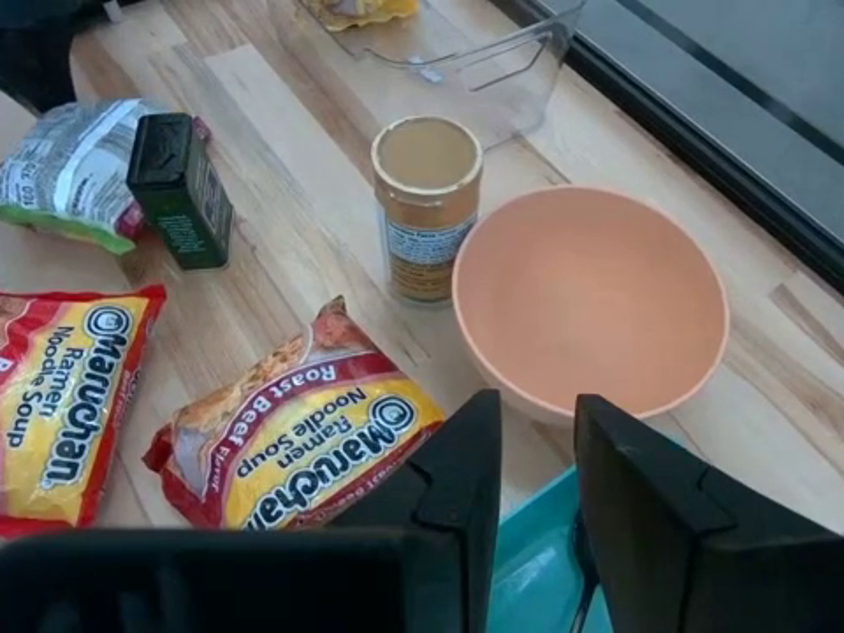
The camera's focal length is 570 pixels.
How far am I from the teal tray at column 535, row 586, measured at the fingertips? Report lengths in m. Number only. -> 0.22
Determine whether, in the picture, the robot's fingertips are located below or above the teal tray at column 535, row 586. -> above
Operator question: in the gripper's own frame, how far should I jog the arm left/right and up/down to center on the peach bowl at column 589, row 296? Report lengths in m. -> 0.06 right / 0.06 down
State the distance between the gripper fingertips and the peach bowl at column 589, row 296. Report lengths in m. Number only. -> 0.27
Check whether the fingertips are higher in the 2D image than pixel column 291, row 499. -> yes
